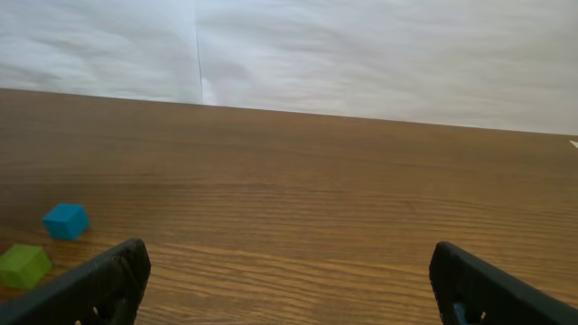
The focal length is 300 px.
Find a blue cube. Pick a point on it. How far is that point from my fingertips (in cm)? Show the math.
Where the fingertips would meet: at (288, 256), depth ≈ 9.9 cm
Blue cube: at (66, 221), depth ≈ 30.4 cm
Forward = object depth − fingertip depth = 30.4 − 9.9 = 20.5 cm
Right of the fingertips ≈ -23.0 cm
Down from the fingertips ≈ 2.8 cm
Distance = √(forward² + right² + down²) = √(20.5² + (-23.0)² + 2.8²) = 30.9 cm
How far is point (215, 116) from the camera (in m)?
0.599
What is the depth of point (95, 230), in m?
0.328
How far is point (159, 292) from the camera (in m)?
0.266
